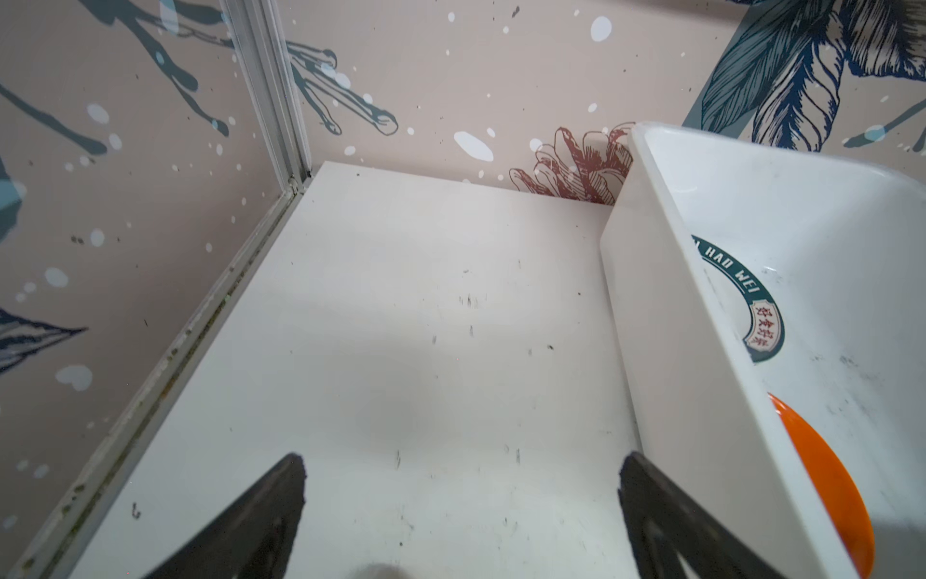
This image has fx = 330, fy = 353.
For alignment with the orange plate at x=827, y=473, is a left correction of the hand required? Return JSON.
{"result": false}
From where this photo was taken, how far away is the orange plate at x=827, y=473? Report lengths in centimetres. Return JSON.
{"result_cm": 26.3}
